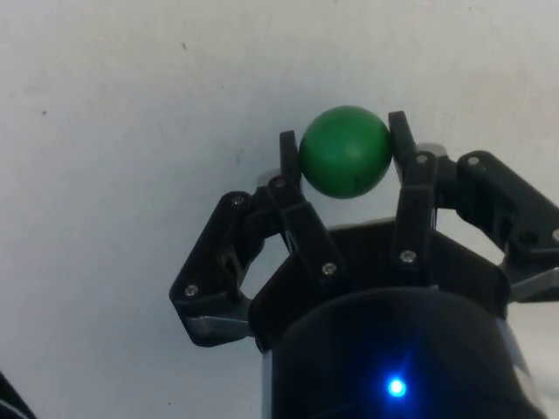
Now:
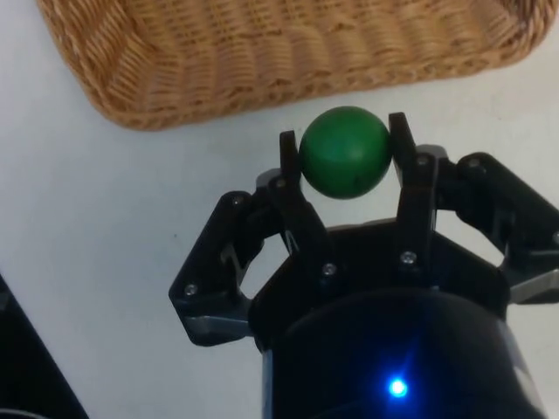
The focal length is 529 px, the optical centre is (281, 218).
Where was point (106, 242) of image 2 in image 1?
out of view
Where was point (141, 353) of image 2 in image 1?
[42, 292]
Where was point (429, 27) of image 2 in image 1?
out of view
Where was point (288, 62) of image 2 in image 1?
out of view
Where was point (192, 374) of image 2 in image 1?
[111, 317]
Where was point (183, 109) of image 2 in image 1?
out of view
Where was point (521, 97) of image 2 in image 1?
out of view
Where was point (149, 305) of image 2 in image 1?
[36, 221]
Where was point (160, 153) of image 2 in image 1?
out of view
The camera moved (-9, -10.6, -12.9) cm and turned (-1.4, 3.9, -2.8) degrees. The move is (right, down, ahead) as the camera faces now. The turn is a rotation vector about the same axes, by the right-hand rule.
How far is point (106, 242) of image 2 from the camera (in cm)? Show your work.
In image 1: out of view, so can't triangulate
Depth by eye ≈ 49.8 cm
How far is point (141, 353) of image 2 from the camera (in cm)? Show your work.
In image 1: (42, 292)
Lens distortion: small
With the camera's turn undone = (42, 292) rotated by (1.4, -3.9, 2.8) degrees = (-5, 268)
Disparity in x = -5 − 141 = -146 px
Pixels from centre = -5 − 281 = -286 px
Depth = (focal length × move right − pixels from centre × move ahead) / disparity = (529 × (-9) − (-286) × (-12.9)) / (-146) = (-4761 − 3689.4) / (-146) = -8450.4 / (-146) = 57.9 cm
